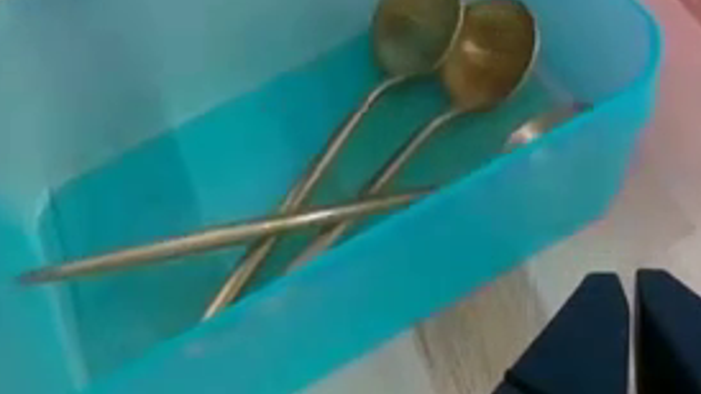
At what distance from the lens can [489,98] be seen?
27.1cm

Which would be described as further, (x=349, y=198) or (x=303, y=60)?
(x=303, y=60)

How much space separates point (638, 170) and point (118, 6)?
0.542 feet

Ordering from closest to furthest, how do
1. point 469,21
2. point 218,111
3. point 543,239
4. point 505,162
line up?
1. point 505,162
2. point 543,239
3. point 469,21
4. point 218,111

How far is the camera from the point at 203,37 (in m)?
0.287

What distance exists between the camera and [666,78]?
0.875ft

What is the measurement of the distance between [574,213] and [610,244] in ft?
0.058

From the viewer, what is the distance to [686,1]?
281 millimetres

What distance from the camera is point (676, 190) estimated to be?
9.67 inches

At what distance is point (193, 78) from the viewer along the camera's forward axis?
0.297 m

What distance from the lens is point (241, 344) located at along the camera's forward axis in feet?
0.649

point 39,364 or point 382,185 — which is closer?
point 39,364

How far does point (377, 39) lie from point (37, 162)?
0.376ft

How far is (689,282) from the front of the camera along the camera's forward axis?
230 millimetres

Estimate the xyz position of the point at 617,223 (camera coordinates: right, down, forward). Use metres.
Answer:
(0.081, 0.008, 0.245)

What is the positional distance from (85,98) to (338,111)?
78mm

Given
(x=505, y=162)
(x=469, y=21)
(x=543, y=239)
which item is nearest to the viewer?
(x=505, y=162)

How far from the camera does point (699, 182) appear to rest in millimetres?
244

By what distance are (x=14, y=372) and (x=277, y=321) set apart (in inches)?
3.09

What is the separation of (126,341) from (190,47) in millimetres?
94

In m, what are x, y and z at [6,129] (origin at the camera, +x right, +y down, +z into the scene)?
(-0.100, -0.021, 0.280)

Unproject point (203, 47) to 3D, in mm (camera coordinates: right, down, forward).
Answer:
(-46, -49, 289)

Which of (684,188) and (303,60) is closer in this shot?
(684,188)
